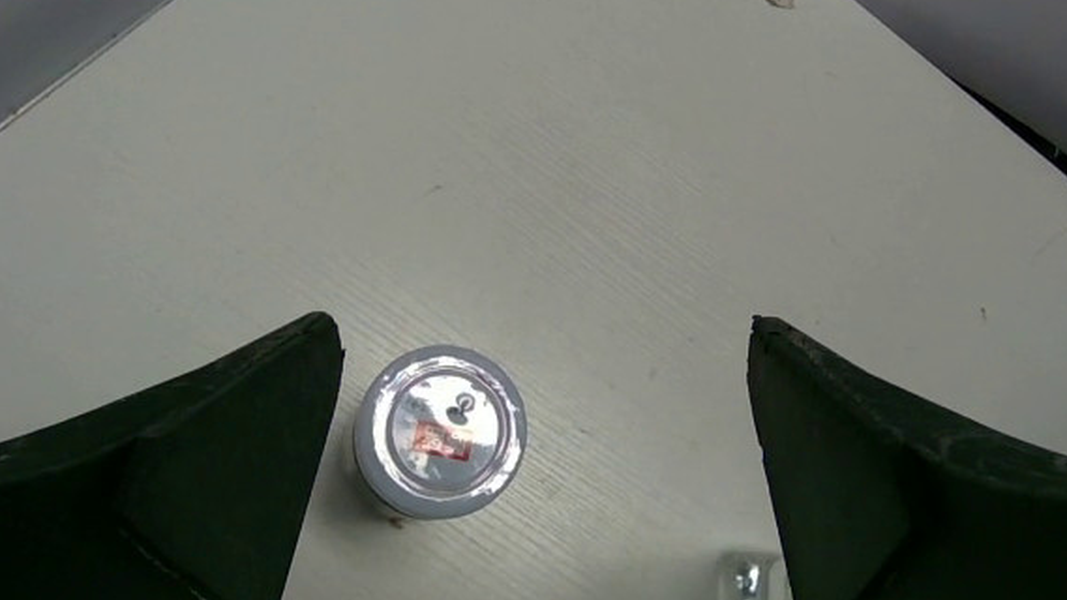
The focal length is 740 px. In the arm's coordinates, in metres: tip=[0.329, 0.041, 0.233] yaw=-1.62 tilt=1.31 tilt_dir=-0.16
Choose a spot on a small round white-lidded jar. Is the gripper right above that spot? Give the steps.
Small round white-lidded jar: at (441, 420)
Where the gripper would land: (419, 429)
Offset right in the picture: about 0.007 m
Offset up in the picture: about 0.003 m
Picture right, in the arm's axes = (cos(yaw), sin(yaw)) = (cos(-1.62), sin(-1.62)) = (-0.049, -0.999)
Picture up, in the arm's axes = (-sin(yaw), cos(yaw)) = (0.999, -0.049)
Move = offset right * picture right + offset up * picture up = 0.007 * (-0.049, -0.999) + 0.003 * (0.999, -0.049) = (0.003, -0.007) m
Goal = tip + move = (0.329, 0.041) + (0.003, -0.007) = (0.332, 0.034) m
Length of the move = sqrt(0.003^2 + (-0.007)^2) = 0.008 m
Lined up (within 0.02 m)? 0.008 < 0.02, so yes
